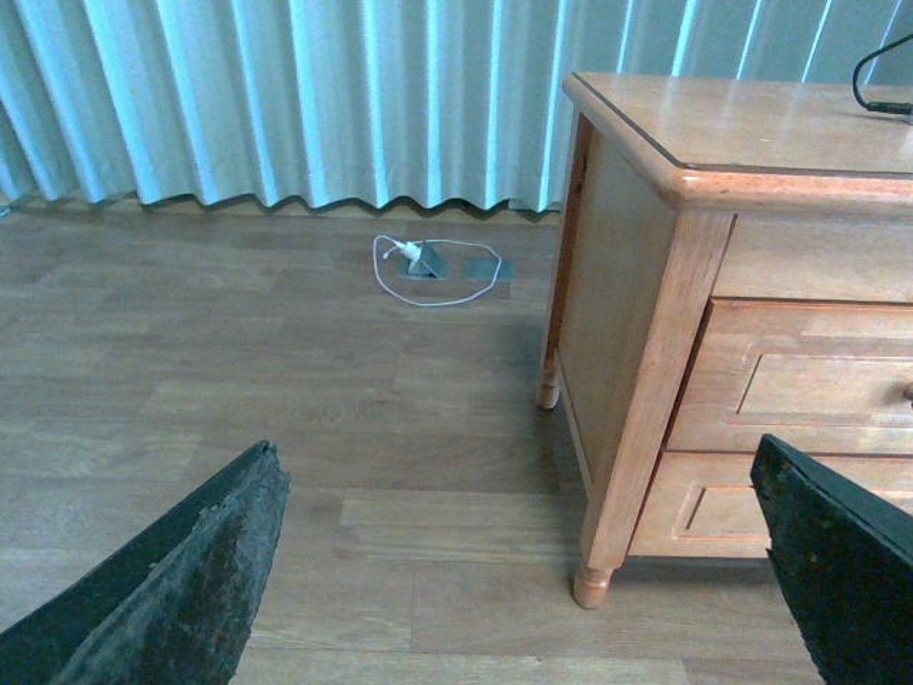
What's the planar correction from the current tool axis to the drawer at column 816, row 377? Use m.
0.274 right / 0.173 down

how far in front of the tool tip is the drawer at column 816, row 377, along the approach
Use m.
0.294

